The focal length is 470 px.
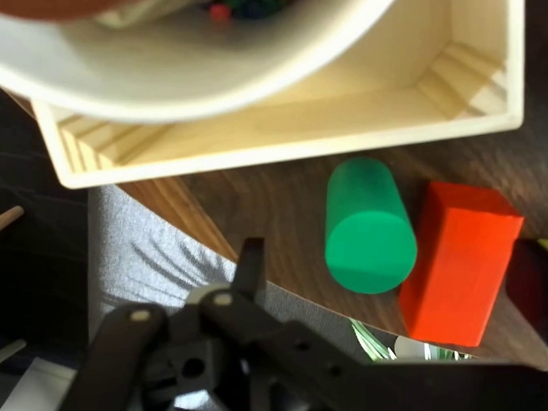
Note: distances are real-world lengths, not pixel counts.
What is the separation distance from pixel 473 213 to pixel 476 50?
0.185 feet

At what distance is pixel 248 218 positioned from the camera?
20.7cm

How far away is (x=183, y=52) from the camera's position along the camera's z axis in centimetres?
10.1

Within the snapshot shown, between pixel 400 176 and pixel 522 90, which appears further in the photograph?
pixel 400 176

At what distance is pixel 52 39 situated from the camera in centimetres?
8.4

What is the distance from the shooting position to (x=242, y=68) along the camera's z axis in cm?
8.0

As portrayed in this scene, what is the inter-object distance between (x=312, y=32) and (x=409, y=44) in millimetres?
112

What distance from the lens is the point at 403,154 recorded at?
0.19 m

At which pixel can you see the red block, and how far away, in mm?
(464, 262), 169 mm

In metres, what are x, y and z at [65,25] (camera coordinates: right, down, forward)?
(-0.039, -0.034, 0.090)

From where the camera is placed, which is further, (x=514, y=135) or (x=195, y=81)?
(x=514, y=135)

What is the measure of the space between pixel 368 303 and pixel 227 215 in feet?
0.26

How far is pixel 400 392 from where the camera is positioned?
0.08 m

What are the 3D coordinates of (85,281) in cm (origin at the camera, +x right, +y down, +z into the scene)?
(-59.8, 24.1, 151.8)

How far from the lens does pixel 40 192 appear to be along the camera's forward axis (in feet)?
4.65

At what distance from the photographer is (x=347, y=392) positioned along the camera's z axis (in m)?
0.08

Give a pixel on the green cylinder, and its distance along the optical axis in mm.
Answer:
[370, 250], 141 mm

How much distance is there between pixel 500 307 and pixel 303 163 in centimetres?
11.5

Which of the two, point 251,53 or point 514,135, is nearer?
point 251,53
